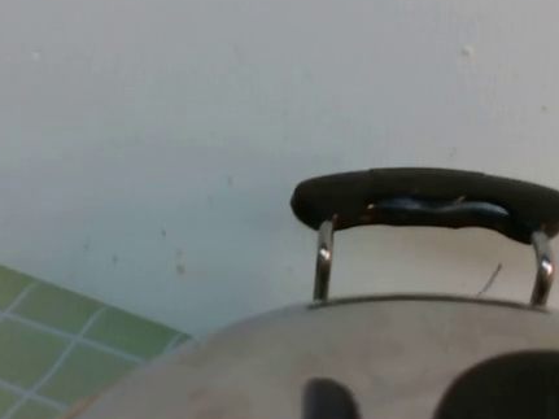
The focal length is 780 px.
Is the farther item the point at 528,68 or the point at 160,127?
the point at 160,127

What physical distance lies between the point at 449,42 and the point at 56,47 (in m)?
0.195

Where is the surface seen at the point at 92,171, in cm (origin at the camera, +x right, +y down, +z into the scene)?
(-10.1, -2.0, 42.1)

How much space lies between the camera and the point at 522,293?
36.3 cm

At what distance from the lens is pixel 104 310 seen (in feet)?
1.412

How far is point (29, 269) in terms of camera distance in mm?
488

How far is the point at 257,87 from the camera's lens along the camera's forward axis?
1.153 ft

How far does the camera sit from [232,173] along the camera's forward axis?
0.386 m

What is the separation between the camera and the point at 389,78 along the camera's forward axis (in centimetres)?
30.9

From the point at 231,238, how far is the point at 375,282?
0.257ft

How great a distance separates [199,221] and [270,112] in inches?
3.40

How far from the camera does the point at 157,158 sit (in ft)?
1.310

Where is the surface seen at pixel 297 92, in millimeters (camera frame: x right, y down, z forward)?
(8, -51, 343)

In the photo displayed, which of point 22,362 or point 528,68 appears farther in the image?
point 22,362

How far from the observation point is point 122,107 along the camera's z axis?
0.389 metres

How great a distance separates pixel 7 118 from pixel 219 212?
129mm

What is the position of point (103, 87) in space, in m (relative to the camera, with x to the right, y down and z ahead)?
(-0.087, -0.060, 0.386)

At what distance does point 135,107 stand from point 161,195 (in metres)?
0.052

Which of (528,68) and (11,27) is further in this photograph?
(11,27)

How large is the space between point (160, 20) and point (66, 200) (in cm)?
14.0

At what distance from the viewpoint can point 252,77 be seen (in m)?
0.349
